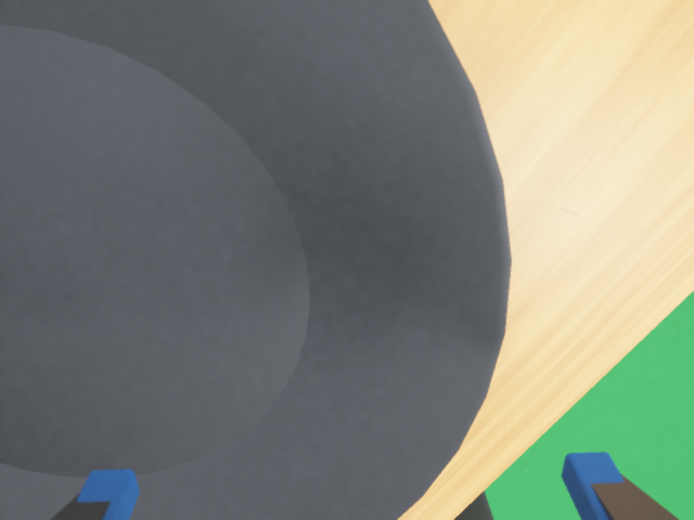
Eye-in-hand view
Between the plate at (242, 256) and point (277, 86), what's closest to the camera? point (277, 86)
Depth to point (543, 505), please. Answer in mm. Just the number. 1115
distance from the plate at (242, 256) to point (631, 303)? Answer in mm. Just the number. 124
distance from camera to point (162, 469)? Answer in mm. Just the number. 189
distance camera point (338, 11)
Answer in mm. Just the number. 115
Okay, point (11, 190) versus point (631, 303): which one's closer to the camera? point (11, 190)
